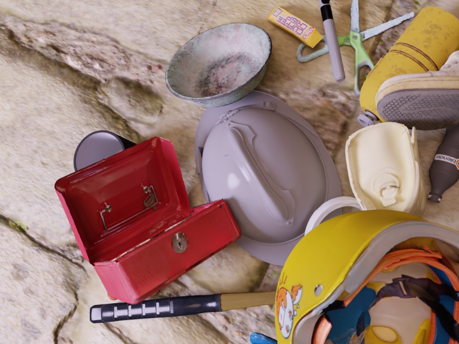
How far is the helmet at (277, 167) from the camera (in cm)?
60.0
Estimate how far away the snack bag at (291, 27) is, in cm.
67.0
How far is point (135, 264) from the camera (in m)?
0.62
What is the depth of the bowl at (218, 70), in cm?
65.6
